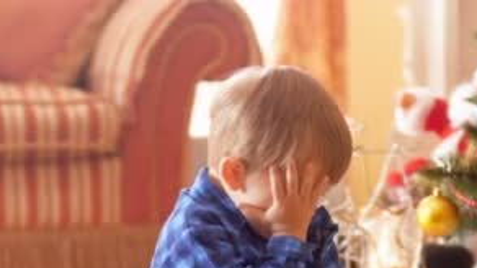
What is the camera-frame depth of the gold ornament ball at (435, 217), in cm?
380.7
